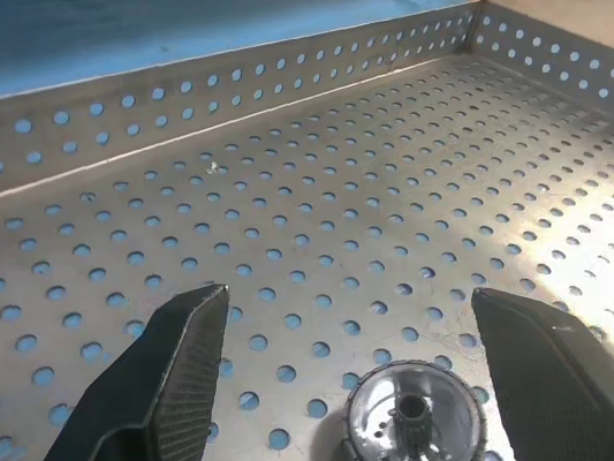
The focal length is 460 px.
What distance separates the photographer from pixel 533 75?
0.343m

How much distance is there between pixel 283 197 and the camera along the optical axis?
0.681ft

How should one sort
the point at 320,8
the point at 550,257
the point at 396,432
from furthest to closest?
1. the point at 320,8
2. the point at 550,257
3. the point at 396,432

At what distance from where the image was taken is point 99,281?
16.1 centimetres

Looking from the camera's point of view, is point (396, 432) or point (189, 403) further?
point (396, 432)

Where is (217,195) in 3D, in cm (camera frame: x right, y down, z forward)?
(-4.1, -1.6, 20.4)

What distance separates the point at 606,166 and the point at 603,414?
0.828 ft

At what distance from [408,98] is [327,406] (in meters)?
0.223

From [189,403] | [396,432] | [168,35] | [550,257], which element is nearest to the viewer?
[189,403]

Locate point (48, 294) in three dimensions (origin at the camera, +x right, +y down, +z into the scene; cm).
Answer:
(-9.0, 2.2, 15.5)

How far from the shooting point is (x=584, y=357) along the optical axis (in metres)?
0.069

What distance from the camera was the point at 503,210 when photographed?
222 millimetres

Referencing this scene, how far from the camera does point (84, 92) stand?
0.189 meters

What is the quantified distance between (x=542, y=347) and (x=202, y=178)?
0.167 metres

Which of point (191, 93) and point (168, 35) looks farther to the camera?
point (168, 35)

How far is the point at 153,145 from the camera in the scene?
0.725ft

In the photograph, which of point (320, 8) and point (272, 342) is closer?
point (272, 342)

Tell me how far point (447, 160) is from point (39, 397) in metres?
0.215

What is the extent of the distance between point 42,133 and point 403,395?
17.2cm

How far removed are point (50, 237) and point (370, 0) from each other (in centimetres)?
37.7

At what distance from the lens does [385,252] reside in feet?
0.623

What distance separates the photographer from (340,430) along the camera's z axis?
0.433 feet

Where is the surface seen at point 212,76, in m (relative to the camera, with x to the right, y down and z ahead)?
(-0.047, -0.077, 0.227)
